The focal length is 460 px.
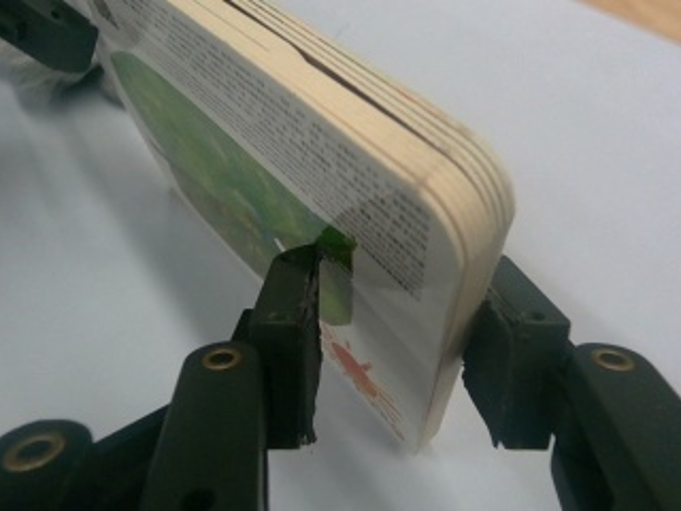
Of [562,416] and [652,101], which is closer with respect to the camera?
[562,416]

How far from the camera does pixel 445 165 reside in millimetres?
64

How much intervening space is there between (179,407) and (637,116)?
0.275 meters

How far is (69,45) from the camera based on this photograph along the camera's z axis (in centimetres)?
16.0

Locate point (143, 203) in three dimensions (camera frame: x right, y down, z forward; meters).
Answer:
(-0.101, -0.027, 0.238)

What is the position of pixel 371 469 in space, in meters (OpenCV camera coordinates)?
(0.011, 0.073, 0.158)

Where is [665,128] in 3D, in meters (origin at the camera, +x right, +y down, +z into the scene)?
(0.170, -0.066, 0.238)

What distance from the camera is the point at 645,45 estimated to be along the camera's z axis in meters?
0.281

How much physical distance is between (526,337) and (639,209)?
17.8 cm

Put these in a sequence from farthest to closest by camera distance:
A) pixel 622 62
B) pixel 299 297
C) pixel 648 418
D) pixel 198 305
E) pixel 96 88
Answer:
pixel 96 88 → pixel 622 62 → pixel 198 305 → pixel 299 297 → pixel 648 418

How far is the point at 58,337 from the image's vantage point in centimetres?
19.8

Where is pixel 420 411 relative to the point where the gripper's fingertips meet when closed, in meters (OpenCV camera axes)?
(0.009, 0.032, 0.000)

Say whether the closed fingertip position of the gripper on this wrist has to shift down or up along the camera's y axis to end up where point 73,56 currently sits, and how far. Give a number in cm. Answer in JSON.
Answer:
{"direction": "up", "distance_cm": 7.8}

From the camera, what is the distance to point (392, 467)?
158 millimetres

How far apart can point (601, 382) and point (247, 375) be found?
50 millimetres

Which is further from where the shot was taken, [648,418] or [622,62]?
[622,62]

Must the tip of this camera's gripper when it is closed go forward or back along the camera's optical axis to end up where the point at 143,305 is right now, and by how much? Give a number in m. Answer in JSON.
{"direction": "forward", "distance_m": 0.091}

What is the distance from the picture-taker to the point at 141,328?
0.197m

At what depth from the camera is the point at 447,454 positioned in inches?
6.24

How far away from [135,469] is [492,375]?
5.8cm

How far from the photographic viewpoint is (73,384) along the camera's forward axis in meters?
0.185

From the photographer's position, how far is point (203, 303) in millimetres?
202

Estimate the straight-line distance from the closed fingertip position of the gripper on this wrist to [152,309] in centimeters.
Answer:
13.0

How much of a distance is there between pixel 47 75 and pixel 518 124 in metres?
0.287

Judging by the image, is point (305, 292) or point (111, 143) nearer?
point (305, 292)

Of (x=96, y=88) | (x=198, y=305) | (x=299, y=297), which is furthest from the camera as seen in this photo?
(x=96, y=88)
